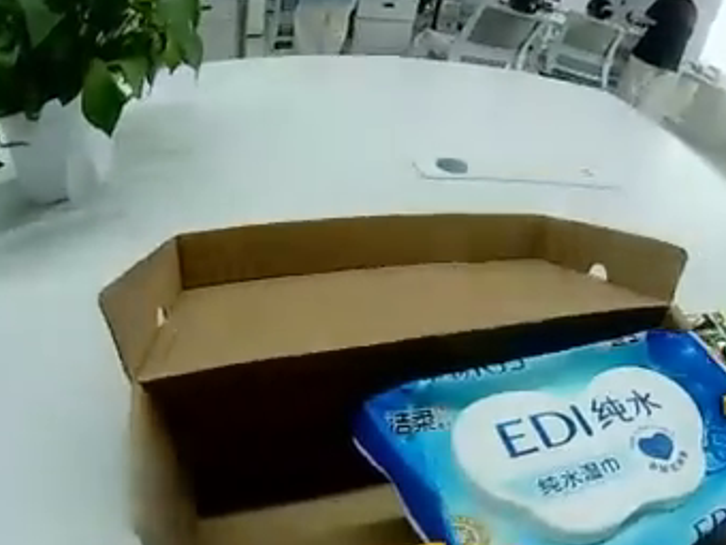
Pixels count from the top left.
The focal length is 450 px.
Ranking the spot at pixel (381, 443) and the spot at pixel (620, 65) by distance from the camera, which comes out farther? the spot at pixel (620, 65)
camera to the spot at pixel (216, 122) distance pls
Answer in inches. 23.8 in
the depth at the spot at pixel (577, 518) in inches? 4.6 in
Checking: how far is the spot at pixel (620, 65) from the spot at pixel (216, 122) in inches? 129.7 in
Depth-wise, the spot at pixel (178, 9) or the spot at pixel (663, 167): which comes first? the spot at pixel (178, 9)
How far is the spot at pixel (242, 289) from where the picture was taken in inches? 11.7 in
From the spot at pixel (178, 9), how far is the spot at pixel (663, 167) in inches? 30.8 in
